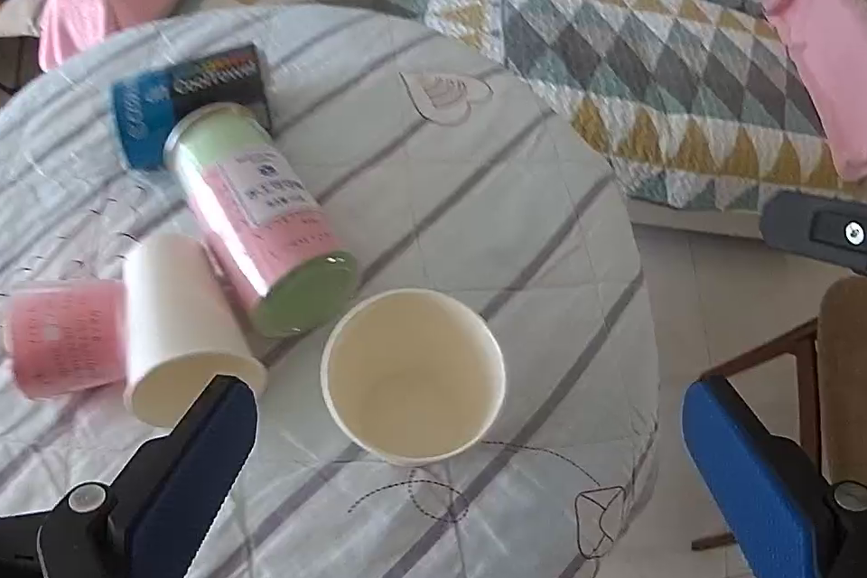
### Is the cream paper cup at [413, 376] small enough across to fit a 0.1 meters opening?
yes

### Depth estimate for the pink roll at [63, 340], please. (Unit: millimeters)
It's roughly 229 millimeters from the lens.

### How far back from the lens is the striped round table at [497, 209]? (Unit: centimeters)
Looks like 37.3 centimeters.

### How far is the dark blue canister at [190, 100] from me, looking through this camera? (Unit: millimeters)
Close to 328 millimeters.

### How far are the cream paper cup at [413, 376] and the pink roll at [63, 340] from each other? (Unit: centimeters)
18.6 centimeters or so.

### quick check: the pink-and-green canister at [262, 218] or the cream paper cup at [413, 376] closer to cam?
The closer one is the cream paper cup.

